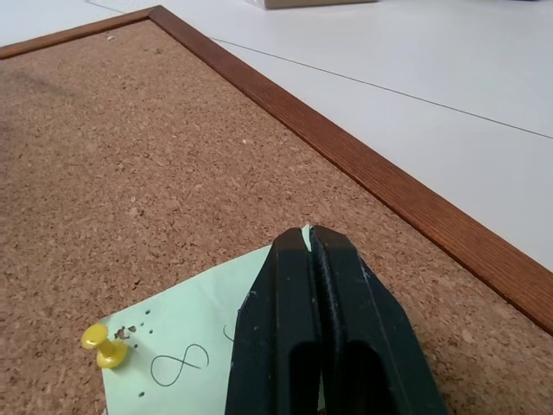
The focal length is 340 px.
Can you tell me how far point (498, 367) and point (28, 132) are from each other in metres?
0.218

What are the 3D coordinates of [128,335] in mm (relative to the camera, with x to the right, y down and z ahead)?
(-42, 37, 99)

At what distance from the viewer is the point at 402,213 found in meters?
0.123

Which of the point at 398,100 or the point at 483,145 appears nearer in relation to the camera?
the point at 483,145

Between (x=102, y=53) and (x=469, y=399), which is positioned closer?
(x=469, y=399)

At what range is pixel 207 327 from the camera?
9.9 cm

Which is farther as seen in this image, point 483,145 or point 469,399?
point 483,145

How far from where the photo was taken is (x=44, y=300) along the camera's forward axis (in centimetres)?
10.8

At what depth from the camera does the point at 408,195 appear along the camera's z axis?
128mm

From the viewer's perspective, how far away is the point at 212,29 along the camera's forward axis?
0.279m

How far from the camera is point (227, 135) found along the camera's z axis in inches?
6.33

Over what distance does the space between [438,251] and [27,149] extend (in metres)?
0.186

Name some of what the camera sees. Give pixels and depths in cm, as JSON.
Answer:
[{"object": "yellow pushpin", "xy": [104, 344], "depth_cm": 8.5}]

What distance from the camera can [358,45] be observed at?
0.246m

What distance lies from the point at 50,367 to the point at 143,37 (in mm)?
227

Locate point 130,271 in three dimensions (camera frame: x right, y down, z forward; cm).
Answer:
(-4.8, 2.1, 11.3)

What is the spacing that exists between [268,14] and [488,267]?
27.7cm

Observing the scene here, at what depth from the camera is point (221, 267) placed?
11.2 cm
